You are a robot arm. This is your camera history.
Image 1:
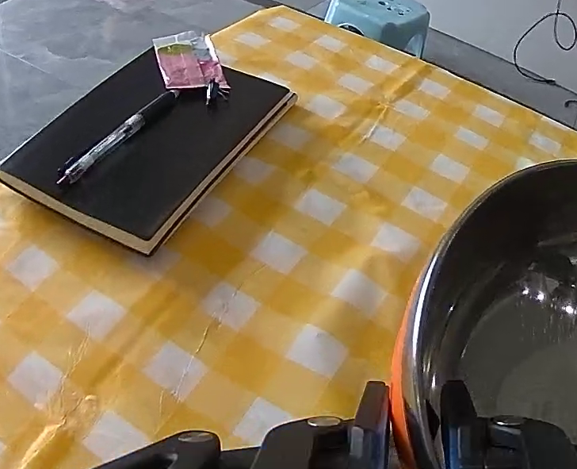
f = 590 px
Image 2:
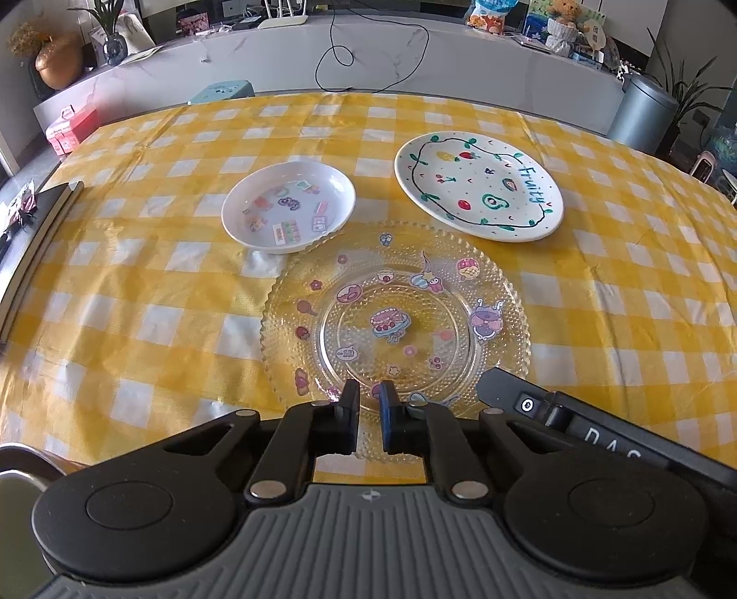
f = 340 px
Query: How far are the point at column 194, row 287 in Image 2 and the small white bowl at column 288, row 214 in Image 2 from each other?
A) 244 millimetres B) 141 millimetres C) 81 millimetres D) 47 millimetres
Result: C
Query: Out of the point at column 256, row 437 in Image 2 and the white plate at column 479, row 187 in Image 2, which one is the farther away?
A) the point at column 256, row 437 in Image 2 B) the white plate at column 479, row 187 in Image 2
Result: B
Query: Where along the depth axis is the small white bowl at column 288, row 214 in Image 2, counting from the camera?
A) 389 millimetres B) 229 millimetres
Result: B
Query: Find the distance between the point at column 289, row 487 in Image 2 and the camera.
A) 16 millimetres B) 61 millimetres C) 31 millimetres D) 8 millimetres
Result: B
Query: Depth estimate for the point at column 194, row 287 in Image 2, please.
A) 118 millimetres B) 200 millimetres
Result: B
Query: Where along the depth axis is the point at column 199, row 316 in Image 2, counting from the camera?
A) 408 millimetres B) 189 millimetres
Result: B
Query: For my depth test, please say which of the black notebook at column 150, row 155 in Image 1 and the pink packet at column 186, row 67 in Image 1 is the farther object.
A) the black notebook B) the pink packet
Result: B
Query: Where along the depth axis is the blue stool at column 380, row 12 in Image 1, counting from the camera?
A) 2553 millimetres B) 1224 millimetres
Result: B
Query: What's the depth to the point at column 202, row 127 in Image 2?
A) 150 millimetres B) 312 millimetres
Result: B
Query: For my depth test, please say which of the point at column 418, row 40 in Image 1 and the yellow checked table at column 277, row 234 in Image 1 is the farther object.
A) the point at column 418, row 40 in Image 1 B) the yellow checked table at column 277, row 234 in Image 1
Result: A
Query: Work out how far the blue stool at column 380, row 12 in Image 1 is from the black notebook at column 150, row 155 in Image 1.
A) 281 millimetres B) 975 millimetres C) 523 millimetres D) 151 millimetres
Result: B
